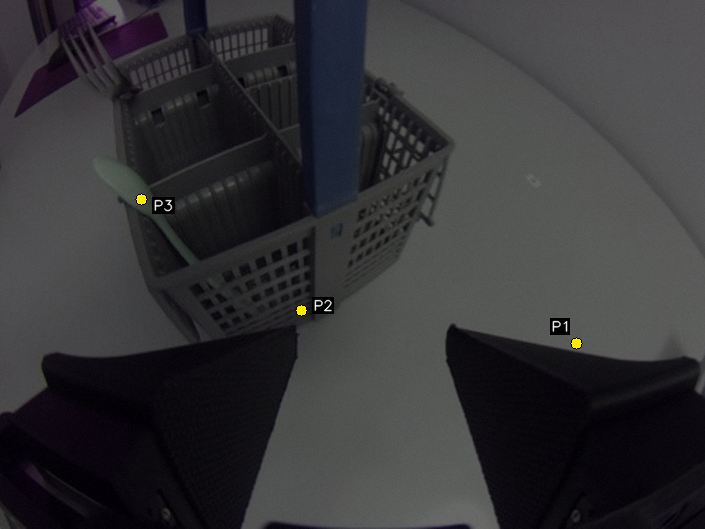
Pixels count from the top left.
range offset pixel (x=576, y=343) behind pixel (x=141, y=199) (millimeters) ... 110
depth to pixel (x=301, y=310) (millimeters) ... 202
